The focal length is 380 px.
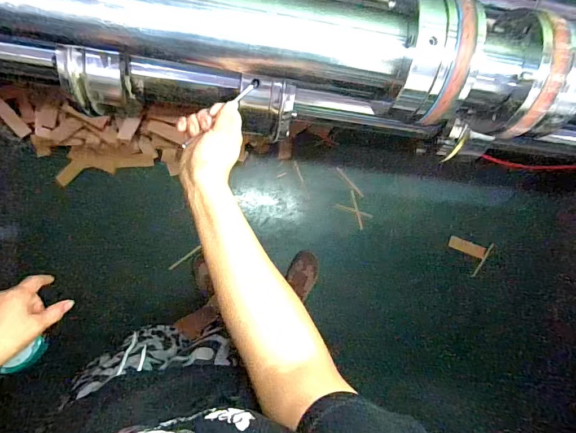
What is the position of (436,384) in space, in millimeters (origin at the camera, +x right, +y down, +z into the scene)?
(858, 971, 2170)

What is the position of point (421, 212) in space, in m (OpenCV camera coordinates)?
(0.457, -0.014, 1.288)

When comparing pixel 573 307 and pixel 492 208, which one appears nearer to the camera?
pixel 492 208

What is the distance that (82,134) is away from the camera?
120.6 cm

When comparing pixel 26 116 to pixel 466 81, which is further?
pixel 26 116

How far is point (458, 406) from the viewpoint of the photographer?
205.4cm

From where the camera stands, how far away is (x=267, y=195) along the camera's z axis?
132.0 cm

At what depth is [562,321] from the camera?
1.668m

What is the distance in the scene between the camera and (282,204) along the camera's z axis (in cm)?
132.8

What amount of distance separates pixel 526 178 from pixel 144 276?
1.252m

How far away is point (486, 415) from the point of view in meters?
1.918

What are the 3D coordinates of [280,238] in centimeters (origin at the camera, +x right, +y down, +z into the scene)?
(-2.6, 7.8, 134.3)

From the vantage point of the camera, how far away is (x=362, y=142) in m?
1.288

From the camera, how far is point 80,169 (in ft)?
4.051

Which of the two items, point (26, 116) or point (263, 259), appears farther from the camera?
point (26, 116)

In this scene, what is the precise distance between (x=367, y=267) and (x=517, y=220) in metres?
0.511

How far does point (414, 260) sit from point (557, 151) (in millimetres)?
578

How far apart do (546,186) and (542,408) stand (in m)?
1.254

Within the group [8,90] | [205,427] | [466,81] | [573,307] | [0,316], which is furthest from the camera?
[573,307]

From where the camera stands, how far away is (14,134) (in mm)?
1194

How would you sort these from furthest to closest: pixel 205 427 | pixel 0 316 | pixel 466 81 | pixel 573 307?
pixel 573 307, pixel 0 316, pixel 466 81, pixel 205 427

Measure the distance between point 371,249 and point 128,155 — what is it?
0.913 metres

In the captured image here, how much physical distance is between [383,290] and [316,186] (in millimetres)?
494
